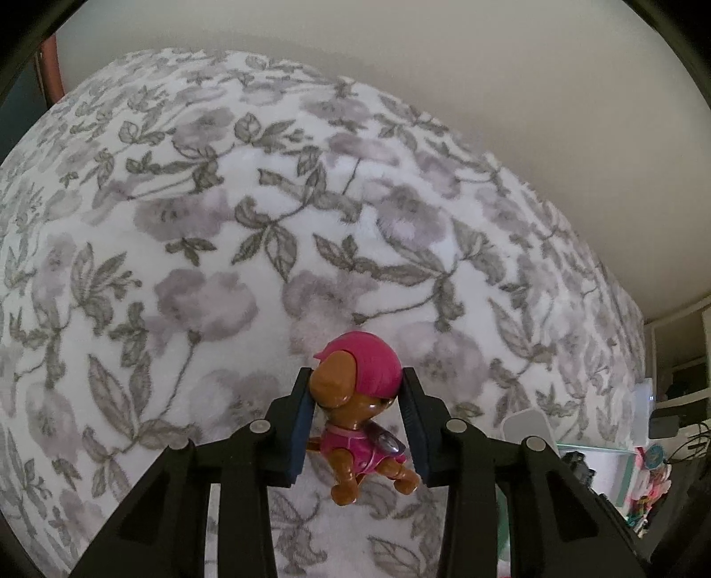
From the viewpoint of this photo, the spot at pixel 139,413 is 11.4 centimetres away.
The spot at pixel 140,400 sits 11.6 centimetres from the camera.
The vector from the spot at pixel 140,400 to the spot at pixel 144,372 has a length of 1.7 centimetres.
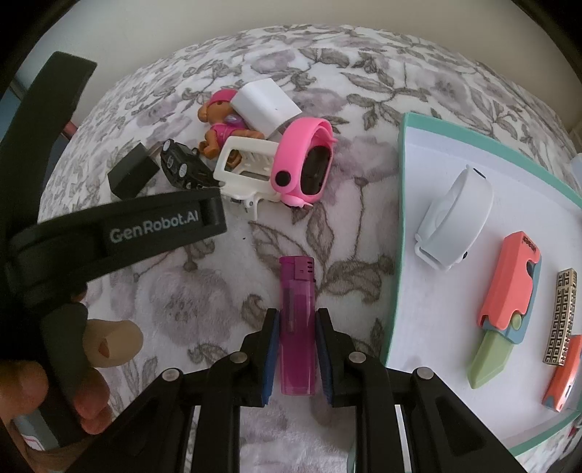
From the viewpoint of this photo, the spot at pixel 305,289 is 12.2 centimetres away.
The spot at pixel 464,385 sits 9.3 centimetres from the camera.
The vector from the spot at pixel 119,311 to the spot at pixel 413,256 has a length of 23.3 centimetres.
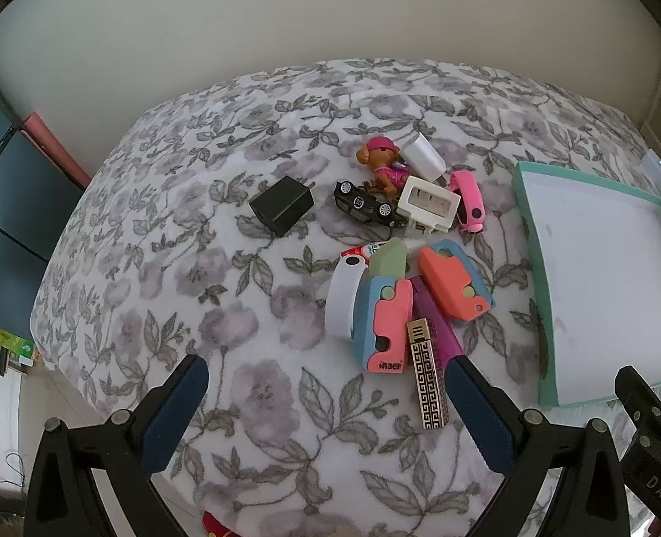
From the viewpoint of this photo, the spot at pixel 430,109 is 31.8 centimetres away.
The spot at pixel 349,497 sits 16.0 centimetres from the camera.
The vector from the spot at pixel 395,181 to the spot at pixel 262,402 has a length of 23.1 centimetres.
